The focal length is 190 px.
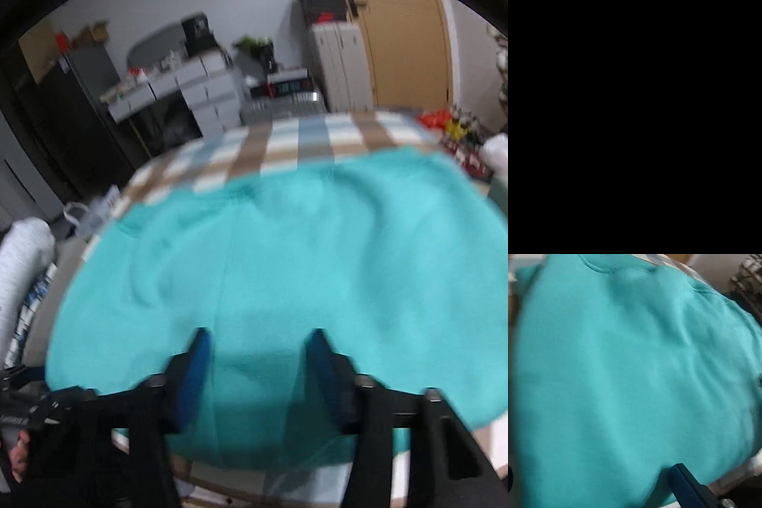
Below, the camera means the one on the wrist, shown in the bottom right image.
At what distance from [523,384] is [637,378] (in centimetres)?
7.2

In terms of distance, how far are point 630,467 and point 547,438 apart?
4.7cm

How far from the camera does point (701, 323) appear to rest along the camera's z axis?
7.30 inches

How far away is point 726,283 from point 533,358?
75.80 inches

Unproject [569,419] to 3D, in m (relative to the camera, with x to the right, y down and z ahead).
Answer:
(-0.033, 0.020, 0.090)

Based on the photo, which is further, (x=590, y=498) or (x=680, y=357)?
(x=680, y=357)

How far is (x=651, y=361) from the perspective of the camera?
140mm

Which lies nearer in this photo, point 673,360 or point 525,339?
point 525,339

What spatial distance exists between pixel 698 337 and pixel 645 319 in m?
0.059

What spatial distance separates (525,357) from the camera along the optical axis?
0.306ft

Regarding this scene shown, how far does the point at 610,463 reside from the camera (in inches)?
3.56

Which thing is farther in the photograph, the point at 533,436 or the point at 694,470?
the point at 694,470

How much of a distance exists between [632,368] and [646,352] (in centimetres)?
2.1

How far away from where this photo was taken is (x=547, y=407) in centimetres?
8.7

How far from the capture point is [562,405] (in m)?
0.091

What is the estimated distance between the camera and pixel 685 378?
147mm

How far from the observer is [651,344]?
148 millimetres

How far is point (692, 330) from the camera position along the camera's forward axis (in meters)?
0.178

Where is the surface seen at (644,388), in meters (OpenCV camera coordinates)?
(0.007, 0.005, 0.127)

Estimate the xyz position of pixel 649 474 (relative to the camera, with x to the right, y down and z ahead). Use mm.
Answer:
(11, 54, 100)
